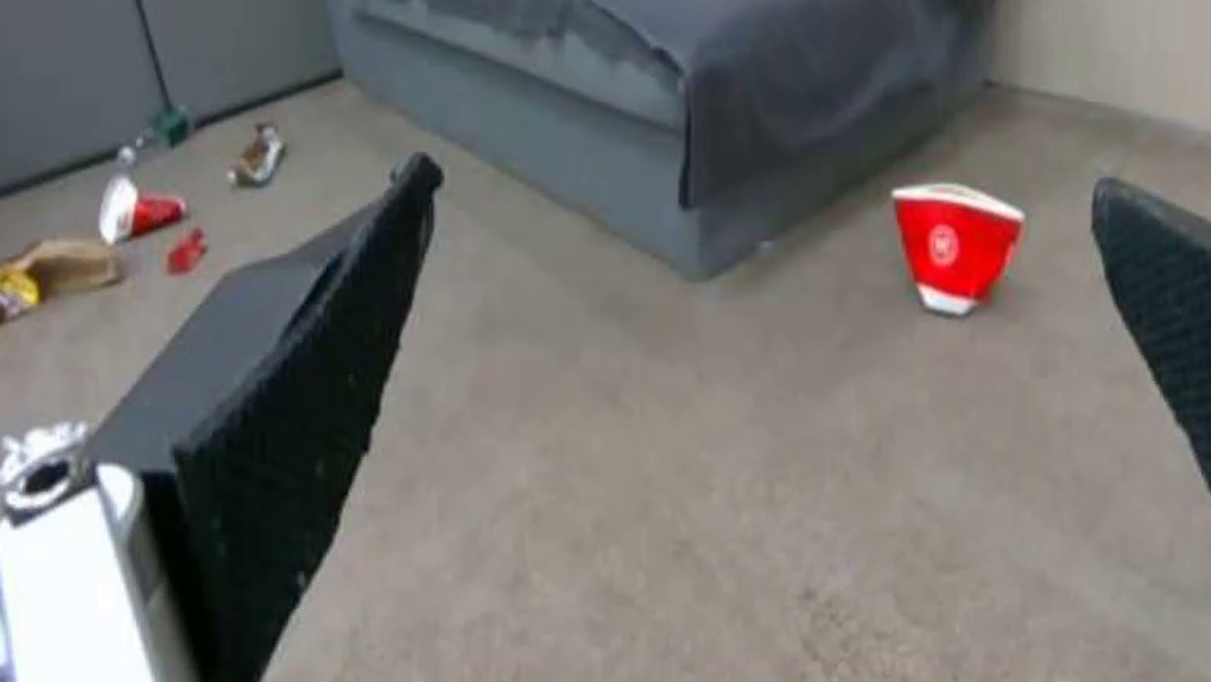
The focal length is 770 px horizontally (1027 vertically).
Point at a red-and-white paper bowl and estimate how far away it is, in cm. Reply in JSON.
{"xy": [956, 243], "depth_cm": 90.9}
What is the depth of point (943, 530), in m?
0.69
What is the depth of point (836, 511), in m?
0.72
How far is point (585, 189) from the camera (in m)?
1.19
